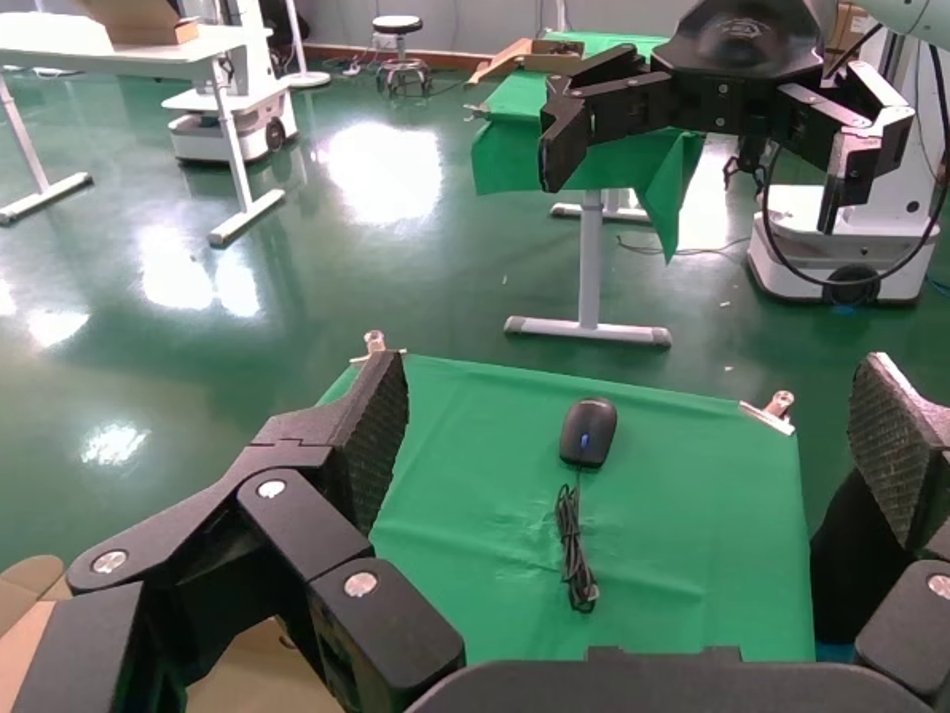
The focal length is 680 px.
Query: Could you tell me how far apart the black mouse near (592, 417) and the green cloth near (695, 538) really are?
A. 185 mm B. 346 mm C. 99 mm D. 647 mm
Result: A.
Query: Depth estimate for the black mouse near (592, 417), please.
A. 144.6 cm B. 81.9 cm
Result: B.
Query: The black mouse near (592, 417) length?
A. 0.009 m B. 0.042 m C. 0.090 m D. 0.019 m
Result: C.
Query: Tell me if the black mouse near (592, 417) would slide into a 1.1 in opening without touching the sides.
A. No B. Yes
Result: A.
